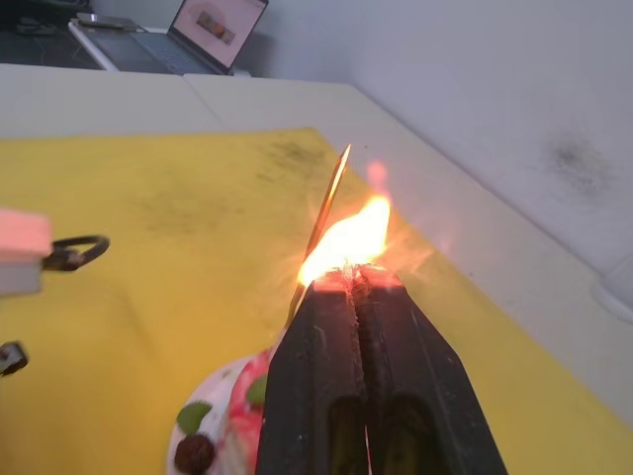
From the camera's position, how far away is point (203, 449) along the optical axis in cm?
18.7

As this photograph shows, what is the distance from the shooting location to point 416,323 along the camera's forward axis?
7.2 cm

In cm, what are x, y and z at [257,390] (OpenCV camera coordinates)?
(-2.6, 7.0, 16.9)

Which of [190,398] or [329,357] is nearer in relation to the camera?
[329,357]

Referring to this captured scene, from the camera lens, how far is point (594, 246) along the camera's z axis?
53.3 centimetres

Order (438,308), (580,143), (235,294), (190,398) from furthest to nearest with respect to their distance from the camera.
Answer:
(580,143) → (438,308) → (235,294) → (190,398)

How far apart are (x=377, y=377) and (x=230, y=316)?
0.223 metres

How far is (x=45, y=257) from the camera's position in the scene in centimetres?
13.2

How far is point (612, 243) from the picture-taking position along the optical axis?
517mm

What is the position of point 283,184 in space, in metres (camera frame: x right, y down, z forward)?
(-0.036, -0.054, 0.421)

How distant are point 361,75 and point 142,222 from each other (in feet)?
2.000

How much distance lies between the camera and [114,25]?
3.260ft

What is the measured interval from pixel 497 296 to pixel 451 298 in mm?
79

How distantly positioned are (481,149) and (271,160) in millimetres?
377

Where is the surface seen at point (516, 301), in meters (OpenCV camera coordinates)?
(0.220, 0.074, 0.415)

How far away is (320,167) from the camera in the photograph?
473 millimetres

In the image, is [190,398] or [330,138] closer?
[190,398]

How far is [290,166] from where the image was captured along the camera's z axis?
1.488 ft

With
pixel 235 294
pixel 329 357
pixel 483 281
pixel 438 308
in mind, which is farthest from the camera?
pixel 483 281

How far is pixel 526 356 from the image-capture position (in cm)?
34.4

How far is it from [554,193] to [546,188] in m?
0.013

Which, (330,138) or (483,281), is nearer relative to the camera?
(483,281)

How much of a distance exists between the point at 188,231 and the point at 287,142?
0.717 feet
